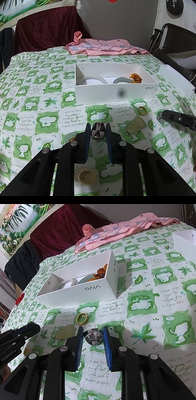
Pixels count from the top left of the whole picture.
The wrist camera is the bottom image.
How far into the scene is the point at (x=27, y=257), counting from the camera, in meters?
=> Approximately 0.747 meters.
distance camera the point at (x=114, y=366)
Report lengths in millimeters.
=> Looks like 60 millimeters.
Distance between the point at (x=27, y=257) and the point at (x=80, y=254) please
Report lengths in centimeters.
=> Somewhere around 73.5 centimeters.
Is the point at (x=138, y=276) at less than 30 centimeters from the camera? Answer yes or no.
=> yes
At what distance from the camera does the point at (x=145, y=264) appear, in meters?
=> The camera is 0.181 meters from the point at (x=145, y=264).
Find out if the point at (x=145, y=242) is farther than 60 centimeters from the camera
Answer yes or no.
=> no
